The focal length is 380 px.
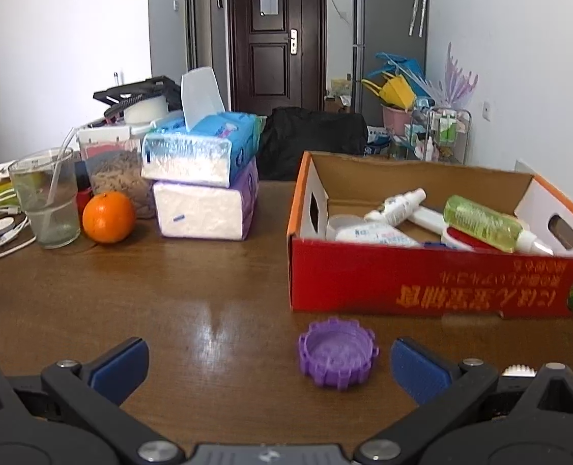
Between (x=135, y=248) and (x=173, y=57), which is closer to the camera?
(x=135, y=248)

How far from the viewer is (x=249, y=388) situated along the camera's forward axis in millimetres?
235

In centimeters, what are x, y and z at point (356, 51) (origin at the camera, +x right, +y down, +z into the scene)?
(53.6, -137.0, 261.5)

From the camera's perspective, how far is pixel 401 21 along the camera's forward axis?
7.976 ft

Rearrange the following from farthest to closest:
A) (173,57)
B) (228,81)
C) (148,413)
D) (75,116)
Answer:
(228,81) → (173,57) → (75,116) → (148,413)

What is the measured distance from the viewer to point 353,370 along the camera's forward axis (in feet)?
0.737

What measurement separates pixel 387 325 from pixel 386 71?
8.032ft

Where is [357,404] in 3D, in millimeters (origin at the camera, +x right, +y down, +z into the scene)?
(46, 109, 222)

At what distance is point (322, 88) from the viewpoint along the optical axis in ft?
14.031

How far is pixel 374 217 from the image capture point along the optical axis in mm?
396

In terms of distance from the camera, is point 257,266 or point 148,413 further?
point 257,266

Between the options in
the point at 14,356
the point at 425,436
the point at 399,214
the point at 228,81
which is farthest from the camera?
the point at 228,81

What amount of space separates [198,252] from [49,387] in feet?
1.034

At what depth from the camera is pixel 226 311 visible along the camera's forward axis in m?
0.304

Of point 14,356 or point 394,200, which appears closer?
point 14,356

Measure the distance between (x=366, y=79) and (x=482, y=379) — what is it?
8.867 ft

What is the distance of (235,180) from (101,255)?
0.168 meters

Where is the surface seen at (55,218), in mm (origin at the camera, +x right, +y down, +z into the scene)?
(-266, -18, 383)

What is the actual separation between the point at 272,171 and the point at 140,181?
3.964 ft

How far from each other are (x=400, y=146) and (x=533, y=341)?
86.70 inches

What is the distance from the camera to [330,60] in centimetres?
410.6

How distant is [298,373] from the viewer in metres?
0.247

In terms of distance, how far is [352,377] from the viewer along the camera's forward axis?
0.228 m
